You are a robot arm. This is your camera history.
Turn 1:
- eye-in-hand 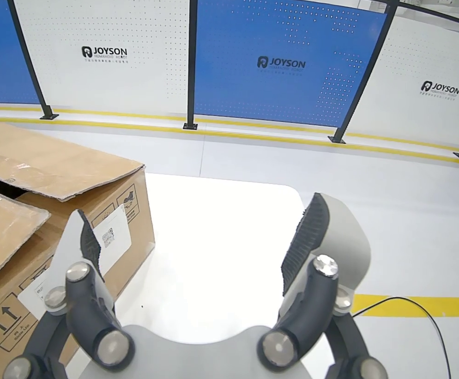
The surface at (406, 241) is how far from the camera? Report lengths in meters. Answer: The distance from the camera to the surface at (406, 241) is 1.34 m.
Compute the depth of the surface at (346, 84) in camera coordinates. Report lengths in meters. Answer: The surface at (346, 84) lies at roughly 2.06 m from the camera.
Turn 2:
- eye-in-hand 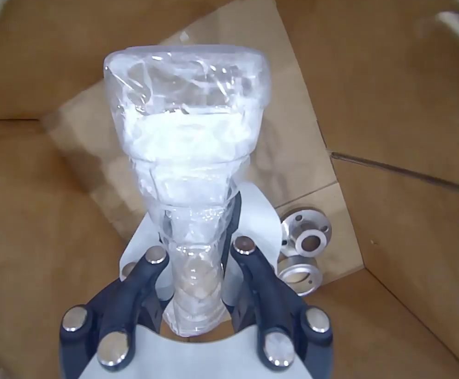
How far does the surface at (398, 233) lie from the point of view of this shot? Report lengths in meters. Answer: Judging by eye, the surface at (398, 233) is 0.18 m from the camera.
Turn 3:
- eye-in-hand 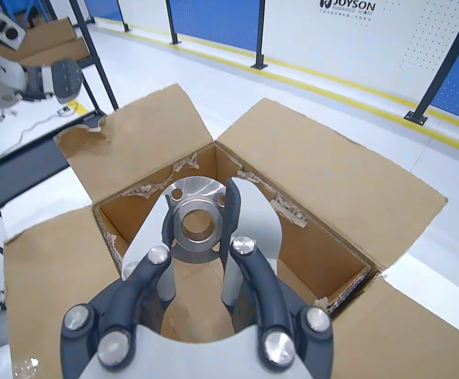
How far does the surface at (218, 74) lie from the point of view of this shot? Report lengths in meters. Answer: The picture puts the surface at (218, 74) at a depth of 2.32 m.
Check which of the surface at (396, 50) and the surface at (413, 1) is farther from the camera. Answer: In this photo, of the surface at (396, 50) and the surface at (413, 1), the more distant one is the surface at (396, 50).
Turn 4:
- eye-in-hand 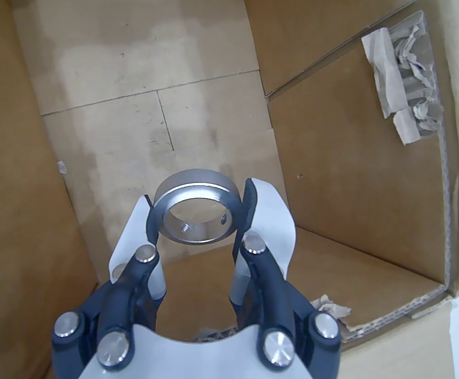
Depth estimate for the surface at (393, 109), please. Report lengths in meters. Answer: The camera is separated from the surface at (393, 109) by 0.11 m.
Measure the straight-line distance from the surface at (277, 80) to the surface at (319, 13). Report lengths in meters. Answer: Measured point to point, the surface at (277, 80) and the surface at (319, 13) are 0.07 m apart.
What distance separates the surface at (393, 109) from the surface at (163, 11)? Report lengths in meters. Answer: The surface at (393, 109) and the surface at (163, 11) are 0.22 m apart.
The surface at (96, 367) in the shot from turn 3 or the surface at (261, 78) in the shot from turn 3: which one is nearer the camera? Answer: Comparing the surface at (96, 367) in the shot from turn 3 and the surface at (261, 78) in the shot from turn 3, the smaller distance from the camera belongs to the surface at (96, 367) in the shot from turn 3.
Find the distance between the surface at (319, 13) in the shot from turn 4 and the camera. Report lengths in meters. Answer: The distance from the camera to the surface at (319, 13) in the shot from turn 4 is 0.15 m.
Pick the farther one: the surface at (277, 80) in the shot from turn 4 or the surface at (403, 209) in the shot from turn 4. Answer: Looking at the surface at (277, 80) in the shot from turn 4 and the surface at (403, 209) in the shot from turn 4, the one further back is the surface at (277, 80) in the shot from turn 4.
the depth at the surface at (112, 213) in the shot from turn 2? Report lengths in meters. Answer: The estimated depth of the surface at (112, 213) in the shot from turn 2 from the camera is 0.22 m.
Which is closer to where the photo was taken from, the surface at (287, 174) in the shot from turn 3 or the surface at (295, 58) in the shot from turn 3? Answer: Between the surface at (287, 174) in the shot from turn 3 and the surface at (295, 58) in the shot from turn 3, the one that comes first in depth is the surface at (287, 174) in the shot from turn 3.
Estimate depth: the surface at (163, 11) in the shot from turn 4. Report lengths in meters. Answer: The distance between the lens and the surface at (163, 11) in the shot from turn 4 is 0.21 m.
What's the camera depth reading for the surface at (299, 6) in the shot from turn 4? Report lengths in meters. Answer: Along the camera's viewing axis, the surface at (299, 6) in the shot from turn 4 is 0.17 m out.
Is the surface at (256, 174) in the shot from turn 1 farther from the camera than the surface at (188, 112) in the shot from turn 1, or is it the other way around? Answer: For the surface at (256, 174) in the shot from turn 1 versus the surface at (188, 112) in the shot from turn 1, the deeper object is the surface at (188, 112) in the shot from turn 1.
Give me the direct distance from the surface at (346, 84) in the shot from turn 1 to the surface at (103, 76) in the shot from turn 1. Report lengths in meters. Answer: Measured in 3D, the distance from the surface at (346, 84) in the shot from turn 1 to the surface at (103, 76) in the shot from turn 1 is 2.21 m.
